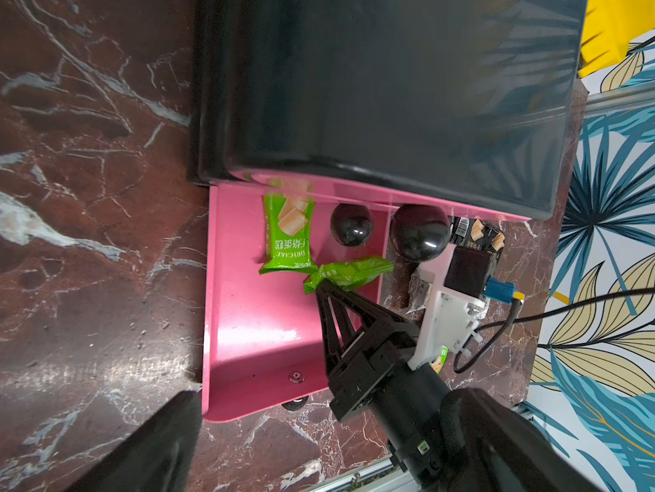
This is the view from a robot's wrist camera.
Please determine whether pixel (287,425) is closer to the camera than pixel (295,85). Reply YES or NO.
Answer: NO
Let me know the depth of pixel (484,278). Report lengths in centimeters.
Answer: 18.8
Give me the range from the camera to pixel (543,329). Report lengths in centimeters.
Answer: 71.4
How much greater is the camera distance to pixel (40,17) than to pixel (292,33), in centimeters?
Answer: 9.2
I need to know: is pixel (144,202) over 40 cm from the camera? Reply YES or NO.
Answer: NO
